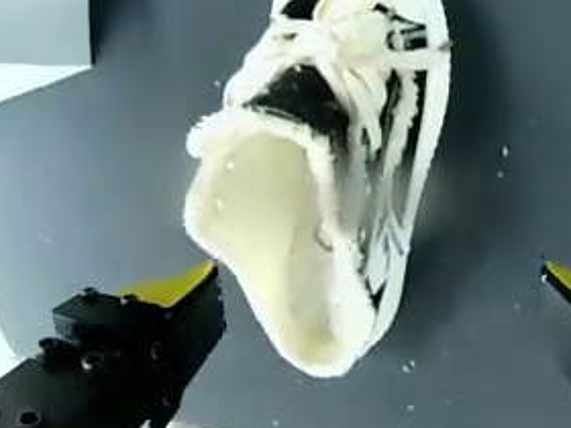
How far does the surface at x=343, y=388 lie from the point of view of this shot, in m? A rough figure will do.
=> around 0.31 m
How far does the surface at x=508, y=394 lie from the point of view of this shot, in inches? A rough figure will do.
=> around 10 in
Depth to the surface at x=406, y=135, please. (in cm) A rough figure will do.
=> around 20 cm
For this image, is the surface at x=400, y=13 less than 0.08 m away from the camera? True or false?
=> false
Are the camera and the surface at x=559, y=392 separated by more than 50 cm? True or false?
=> false
